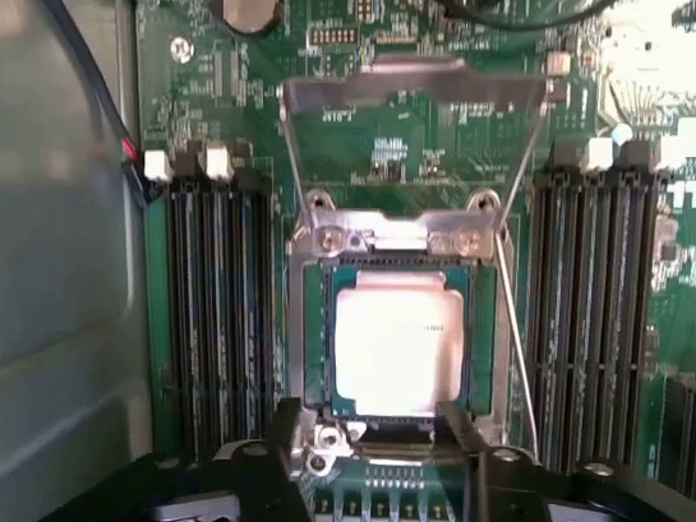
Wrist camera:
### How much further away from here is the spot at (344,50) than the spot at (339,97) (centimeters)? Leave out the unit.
5.4

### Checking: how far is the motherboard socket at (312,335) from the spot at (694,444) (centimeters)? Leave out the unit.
13.2

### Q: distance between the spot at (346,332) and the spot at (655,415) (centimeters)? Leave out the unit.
11.2

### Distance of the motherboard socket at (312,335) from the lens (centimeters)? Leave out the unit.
17.9

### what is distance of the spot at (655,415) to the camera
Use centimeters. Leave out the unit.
17.5

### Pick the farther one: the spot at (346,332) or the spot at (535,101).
spot at (346,332)

